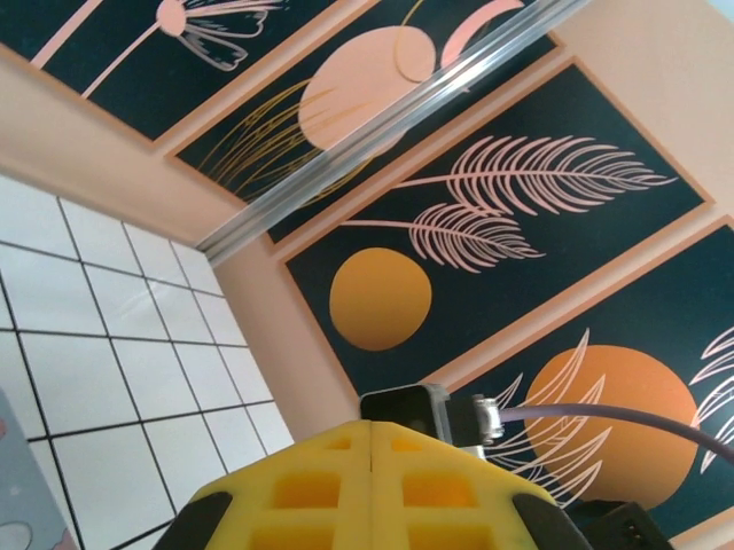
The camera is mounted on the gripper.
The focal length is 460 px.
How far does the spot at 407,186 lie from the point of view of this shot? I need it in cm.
The spot at 407,186 sits about 80 cm away.
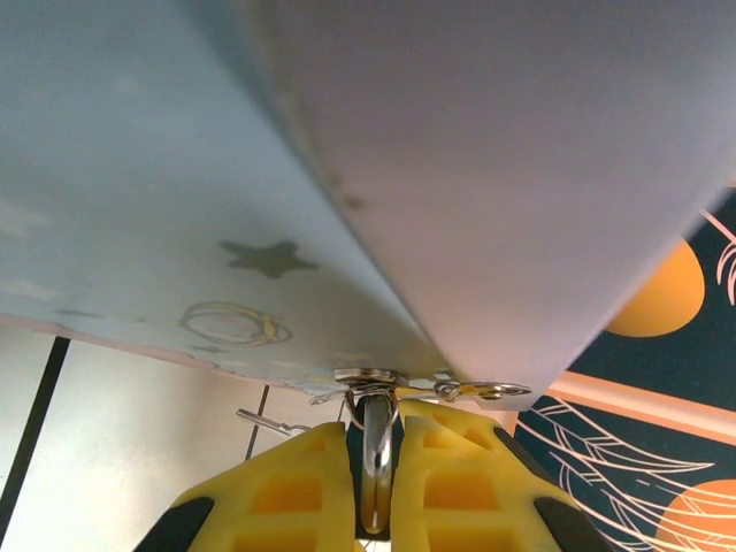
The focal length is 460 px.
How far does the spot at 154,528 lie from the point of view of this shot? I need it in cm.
The spot at 154,528 sits about 6 cm away.
